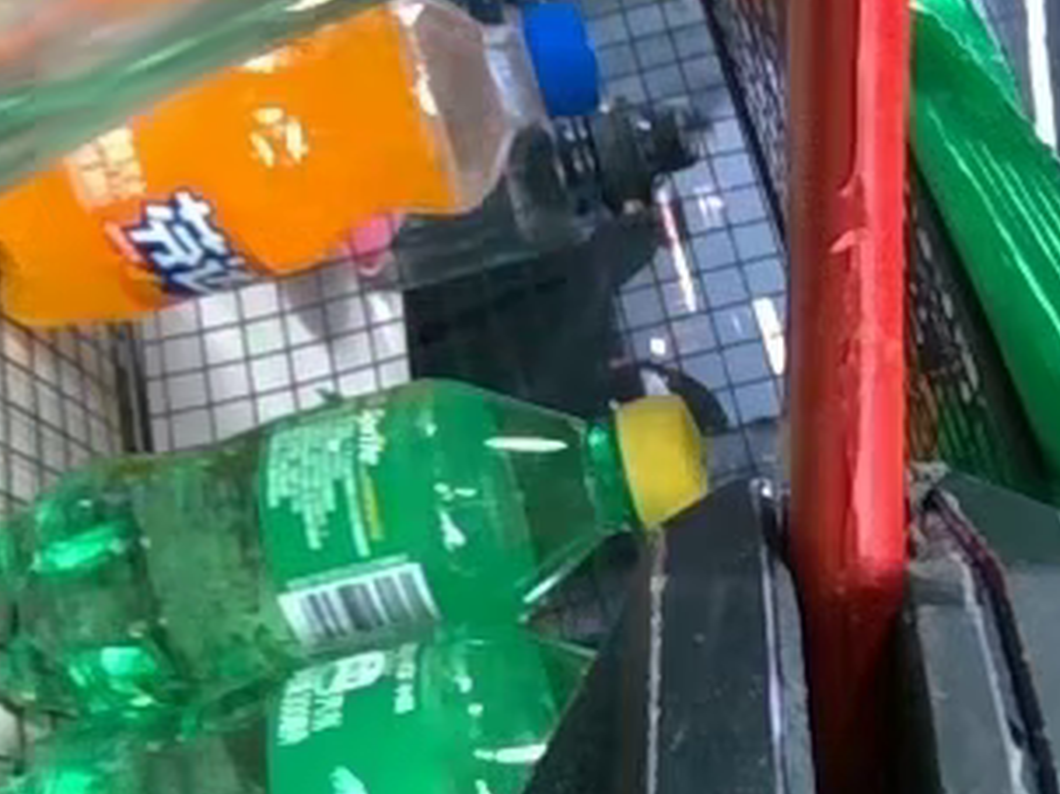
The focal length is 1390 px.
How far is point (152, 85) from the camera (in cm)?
8.5
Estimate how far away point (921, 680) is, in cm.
7.3
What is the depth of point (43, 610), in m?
0.303
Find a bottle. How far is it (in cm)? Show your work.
Location: (393, 515)
Opposite edges: (6, 611), (700, 446)
Size in the image = √((700 - 6)² + (611 - 446)²) = 713 px
Physical size ≈ 15.9 cm
Distance = focal length × physical size / size in the image = 1390 × 15.9 / 713 = 31.0 cm
